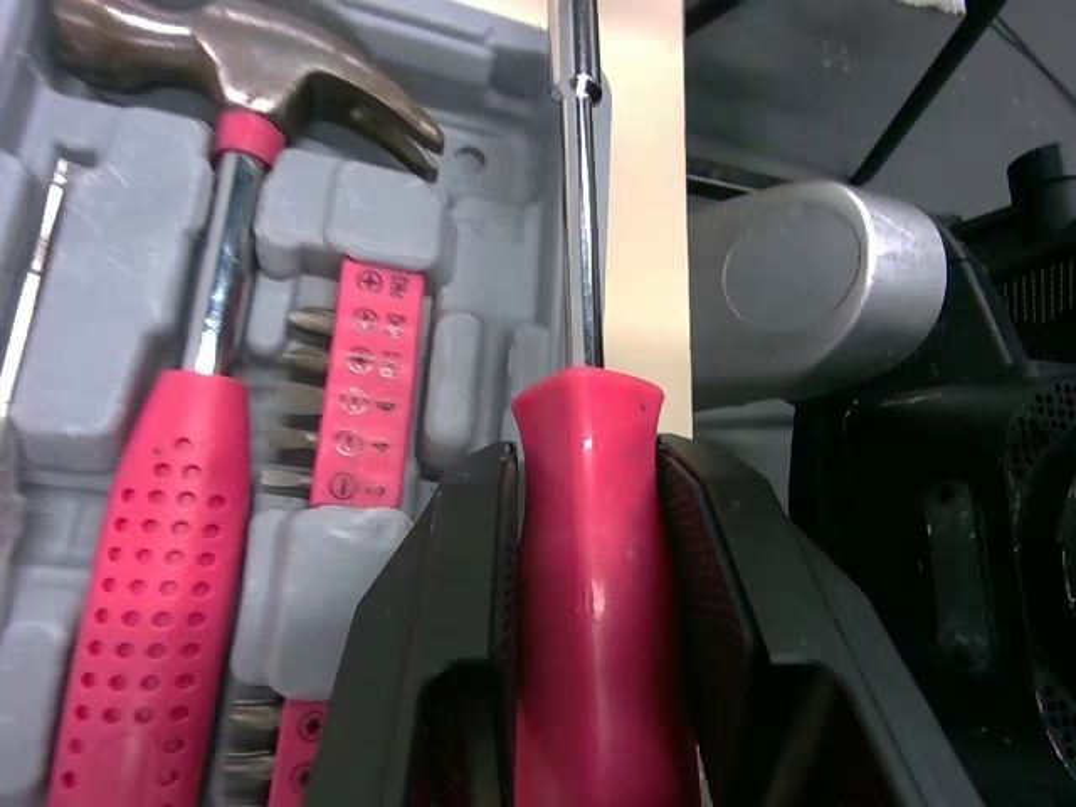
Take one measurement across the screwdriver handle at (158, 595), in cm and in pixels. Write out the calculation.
Real span ≈ 2.3 cm
Edges: (90, 583), (232, 608)
Span in pixels = sqrt((232 - 90)^2 + (608 - 583)^2) = 144 px
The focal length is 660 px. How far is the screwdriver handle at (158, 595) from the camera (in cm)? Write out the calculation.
Depth = focal length * real span / span in pixels = 660 * 2.3 / 144 = 10.5 cm
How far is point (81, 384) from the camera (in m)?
0.116
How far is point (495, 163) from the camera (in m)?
0.152
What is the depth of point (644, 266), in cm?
16.5
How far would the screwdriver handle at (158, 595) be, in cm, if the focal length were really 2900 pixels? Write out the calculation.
Depth = focal length * real span / span in pixels = 2900 * 2.3 / 144 = 46.3 cm
